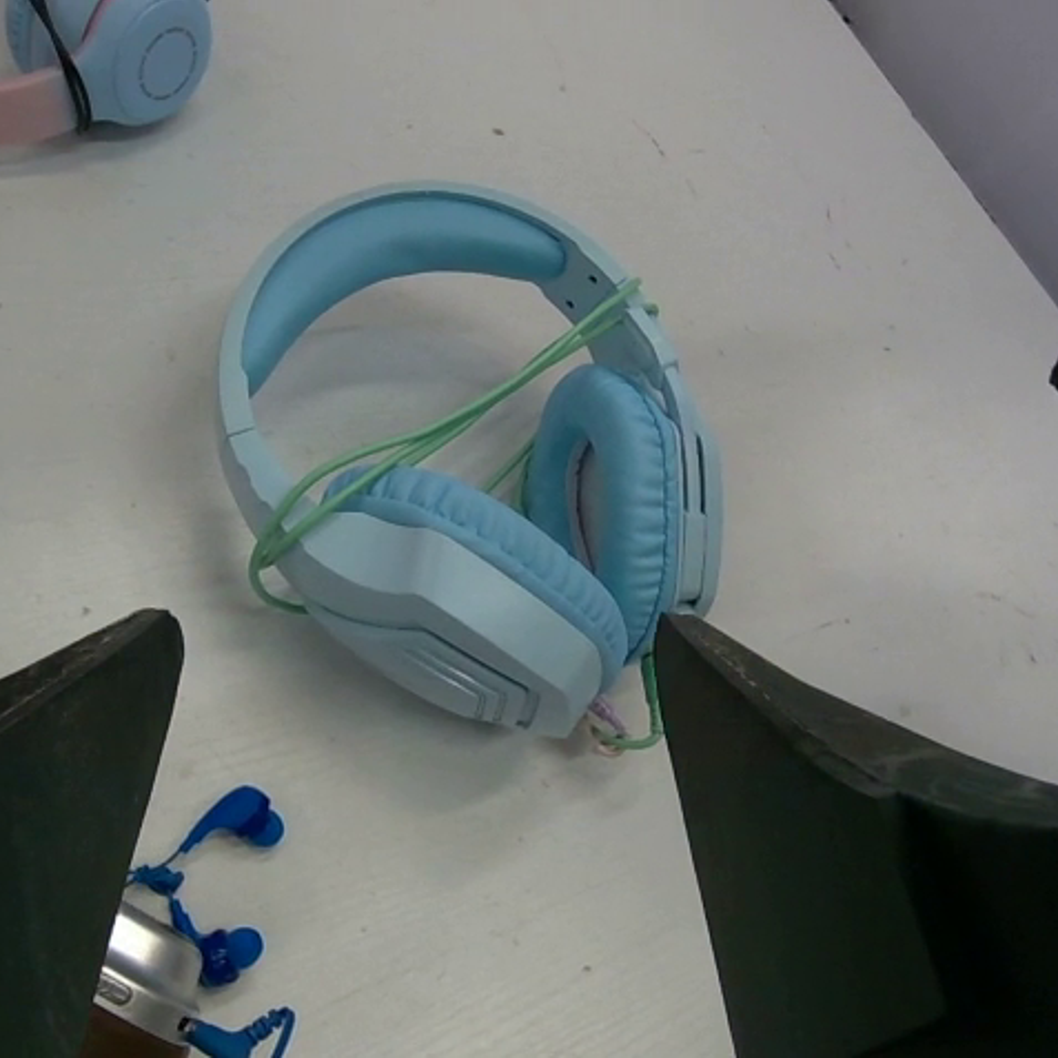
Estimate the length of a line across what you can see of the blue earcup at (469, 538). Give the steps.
Physical size ≈ 9.5 cm
Edges: (379, 478), (624, 642)
Size in the image = √((624 − 379)² + (642 − 478)²) = 295 px
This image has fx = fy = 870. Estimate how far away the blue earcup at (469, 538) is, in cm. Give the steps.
Distance from the camera = focal length × physical size / size in the image = 870 × 9.5 / 295 = 28.0 cm
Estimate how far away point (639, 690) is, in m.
0.360
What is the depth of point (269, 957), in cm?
28.1
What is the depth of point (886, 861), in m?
0.072
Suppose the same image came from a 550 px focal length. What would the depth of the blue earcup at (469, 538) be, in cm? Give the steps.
Distance from the camera = focal length × physical size / size in the image = 550 × 9.5 / 295 = 17.7 cm
